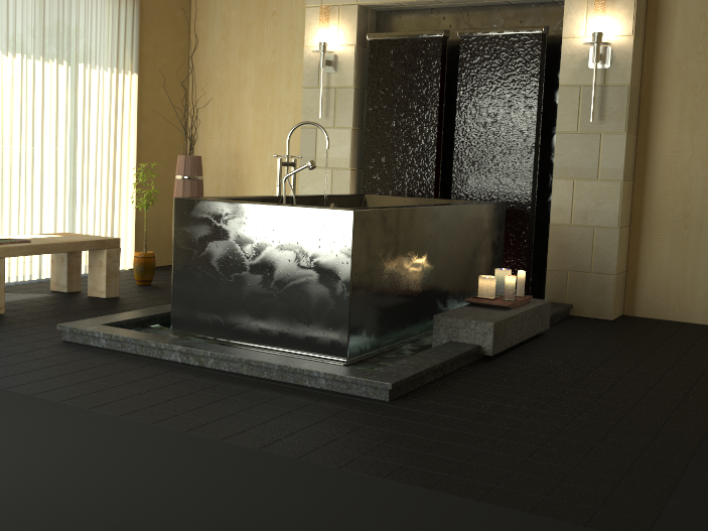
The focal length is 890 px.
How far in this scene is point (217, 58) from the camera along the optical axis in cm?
772

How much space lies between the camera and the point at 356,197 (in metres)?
6.17

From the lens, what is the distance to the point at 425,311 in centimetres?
495

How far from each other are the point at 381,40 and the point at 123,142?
2.24 metres

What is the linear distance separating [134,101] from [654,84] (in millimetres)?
4000

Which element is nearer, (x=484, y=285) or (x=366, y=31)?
(x=484, y=285)

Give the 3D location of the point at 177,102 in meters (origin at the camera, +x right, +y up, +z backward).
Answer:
(-1.55, 1.43, -7.78)

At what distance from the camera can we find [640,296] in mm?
6190

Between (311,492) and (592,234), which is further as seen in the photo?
(592,234)

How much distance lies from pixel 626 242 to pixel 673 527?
3867 mm

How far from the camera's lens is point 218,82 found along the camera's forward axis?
7732mm

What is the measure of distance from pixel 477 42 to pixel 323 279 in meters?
2.81

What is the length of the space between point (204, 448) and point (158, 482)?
34cm

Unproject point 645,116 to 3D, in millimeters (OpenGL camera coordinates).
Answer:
(1961, 1006, -6078)

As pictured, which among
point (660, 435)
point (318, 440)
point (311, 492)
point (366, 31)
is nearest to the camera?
point (311, 492)

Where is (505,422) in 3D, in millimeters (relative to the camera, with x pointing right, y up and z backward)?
(577, -601, -3450)

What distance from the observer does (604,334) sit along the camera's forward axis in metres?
5.47

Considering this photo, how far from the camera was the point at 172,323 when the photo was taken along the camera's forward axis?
467 cm

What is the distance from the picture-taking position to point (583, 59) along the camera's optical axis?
5.92m

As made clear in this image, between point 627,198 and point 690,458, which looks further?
point 627,198

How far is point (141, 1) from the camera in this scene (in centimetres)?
726

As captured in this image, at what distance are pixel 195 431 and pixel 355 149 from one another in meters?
4.03

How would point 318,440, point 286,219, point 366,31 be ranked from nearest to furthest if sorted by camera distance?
point 318,440, point 286,219, point 366,31
